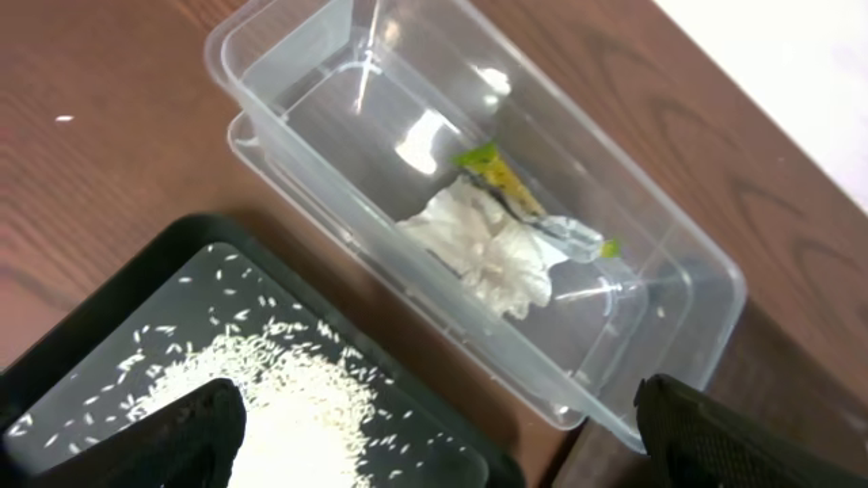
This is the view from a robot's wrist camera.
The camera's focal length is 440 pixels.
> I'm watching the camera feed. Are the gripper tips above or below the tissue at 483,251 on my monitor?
below
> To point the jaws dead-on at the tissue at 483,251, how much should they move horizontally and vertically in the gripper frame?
1.2 inches to the right, then 2.5 inches down
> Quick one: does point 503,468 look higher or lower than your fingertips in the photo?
lower
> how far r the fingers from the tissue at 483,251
approx 8.2 inches
